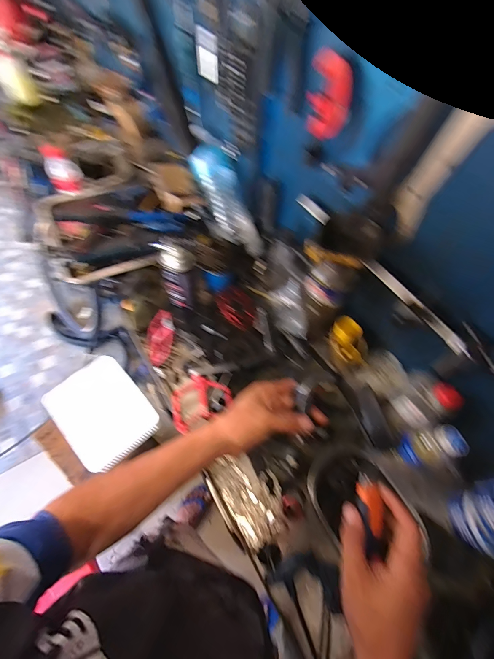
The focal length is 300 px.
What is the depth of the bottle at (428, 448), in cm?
50.9
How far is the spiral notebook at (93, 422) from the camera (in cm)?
104.6
